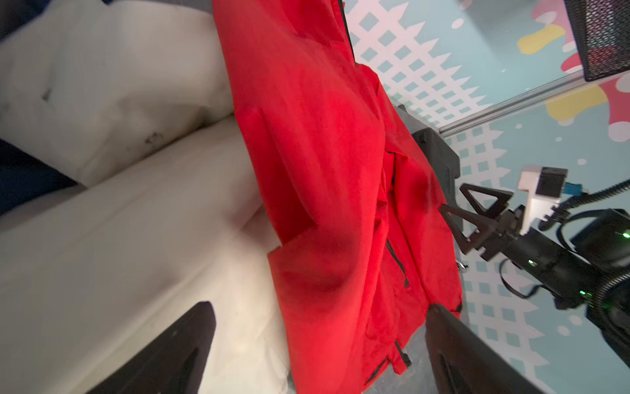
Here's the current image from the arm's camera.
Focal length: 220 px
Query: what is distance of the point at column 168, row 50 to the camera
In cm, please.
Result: Estimated at 12.7 centimeters.
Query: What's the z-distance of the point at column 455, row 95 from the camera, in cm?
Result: Close to 66.2 centimeters.
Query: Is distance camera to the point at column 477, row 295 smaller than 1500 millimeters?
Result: yes
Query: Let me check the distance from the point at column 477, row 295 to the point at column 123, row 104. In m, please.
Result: I'd say 0.914 meters.
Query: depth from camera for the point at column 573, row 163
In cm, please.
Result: Somewhere near 57.4 centimeters.
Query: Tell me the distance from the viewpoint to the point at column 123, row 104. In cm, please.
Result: It's 12.7 centimeters away.
